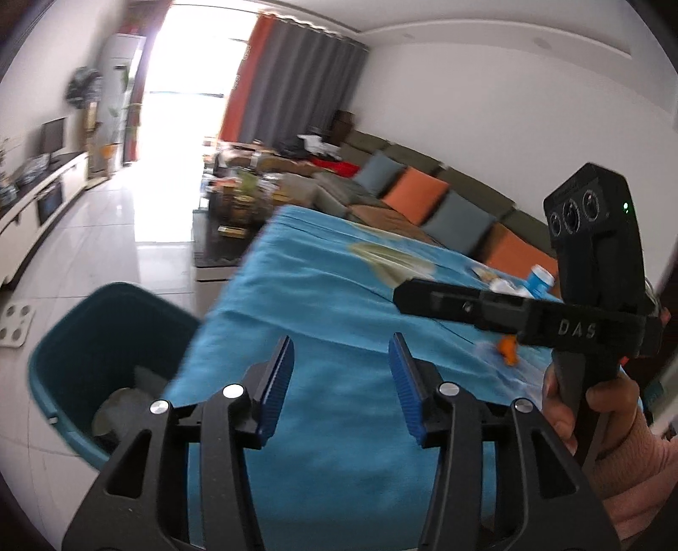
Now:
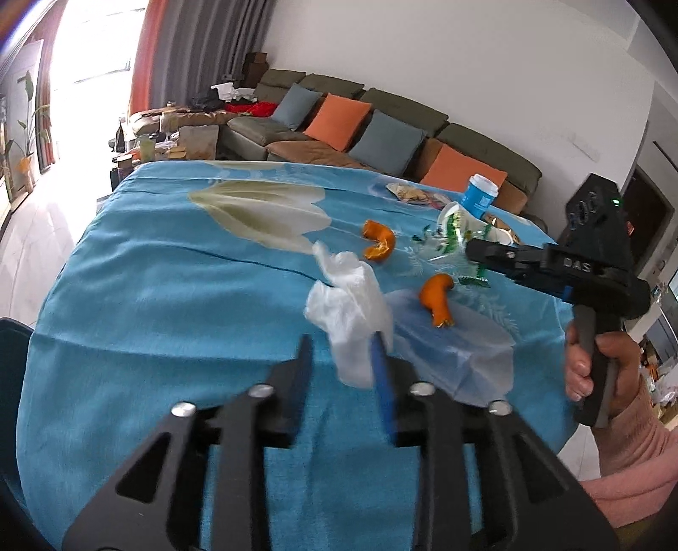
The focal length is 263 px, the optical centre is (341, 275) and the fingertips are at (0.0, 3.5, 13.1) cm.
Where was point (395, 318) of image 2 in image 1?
[485, 357]
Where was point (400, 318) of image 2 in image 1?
[488, 358]
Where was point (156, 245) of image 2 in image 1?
[336, 277]
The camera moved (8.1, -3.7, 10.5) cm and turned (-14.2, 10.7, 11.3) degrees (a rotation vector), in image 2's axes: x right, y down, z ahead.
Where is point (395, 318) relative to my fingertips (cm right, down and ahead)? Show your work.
Match in image 1: (485, 357)
Lens distortion: too large to triangulate
Depth: about 18.7 cm
Right of the camera = (x - centre x) * depth / focal length = (395 - 341) * 18.7 / 263 = 3.8 cm
Down from the camera = (y - centre y) * depth / focal length = (318 - 275) * 18.7 / 263 = 3.1 cm
From the fingertips = (right, down, depth) - fingertips = (3.8, 3.1, 18.7) - (0.0, 3.5, 13.1) = (3.8, -0.4, 5.6) cm
Would closing now pinch that exact spot? no
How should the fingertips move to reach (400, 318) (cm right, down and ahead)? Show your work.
Match in image 1: (488, 358)
Lens distortion: too large to triangulate
Depth: about 18.8 cm
Right of the camera: about 4.3 cm
Down from the camera: about 3.2 cm
From the fingertips = (right, down, depth) - fingertips = (4.3, 3.2, 18.8) - (0.0, 3.5, 13.1) = (4.3, -0.3, 5.7) cm
Would closing now pinch that exact spot? no
